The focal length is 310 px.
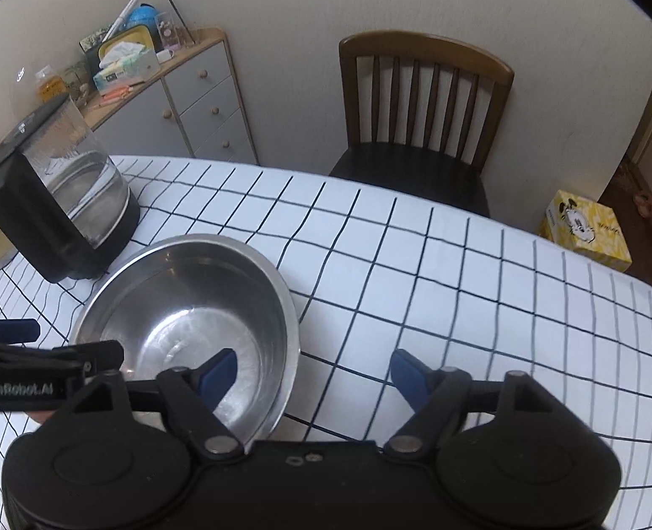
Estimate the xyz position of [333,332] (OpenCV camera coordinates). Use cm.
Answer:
(0.6, 5.1, 23.4)

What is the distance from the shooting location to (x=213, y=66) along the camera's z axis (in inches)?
30.48

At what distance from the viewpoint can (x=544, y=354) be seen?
208mm

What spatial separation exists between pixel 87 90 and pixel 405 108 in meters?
0.92

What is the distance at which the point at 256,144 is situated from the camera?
114.4 centimetres

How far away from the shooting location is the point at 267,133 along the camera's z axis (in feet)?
3.55

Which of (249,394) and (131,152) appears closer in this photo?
(249,394)

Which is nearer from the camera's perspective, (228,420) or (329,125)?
(228,420)

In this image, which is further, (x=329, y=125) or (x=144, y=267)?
(x=329, y=125)

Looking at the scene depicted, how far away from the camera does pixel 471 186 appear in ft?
2.54

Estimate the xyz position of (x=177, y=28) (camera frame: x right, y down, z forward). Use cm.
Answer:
(-44.7, -74.4, 68.3)

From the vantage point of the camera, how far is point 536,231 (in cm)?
95.8

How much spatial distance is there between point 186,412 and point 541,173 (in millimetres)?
1072

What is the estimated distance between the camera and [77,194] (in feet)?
0.74

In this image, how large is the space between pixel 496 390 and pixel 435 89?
876 mm

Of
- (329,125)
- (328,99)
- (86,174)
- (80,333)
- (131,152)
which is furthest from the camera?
(329,125)

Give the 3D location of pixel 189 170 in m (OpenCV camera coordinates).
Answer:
(-0.174, -0.123, 0.364)

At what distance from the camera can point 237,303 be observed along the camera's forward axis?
0.764 ft

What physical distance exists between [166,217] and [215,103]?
0.71 meters

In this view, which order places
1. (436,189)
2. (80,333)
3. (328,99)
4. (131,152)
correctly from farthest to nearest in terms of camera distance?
(328,99) → (436,189) → (131,152) → (80,333)

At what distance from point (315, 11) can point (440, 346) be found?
86.9cm

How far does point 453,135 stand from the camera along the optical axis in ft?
2.69

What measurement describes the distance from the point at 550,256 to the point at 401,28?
27.68 inches
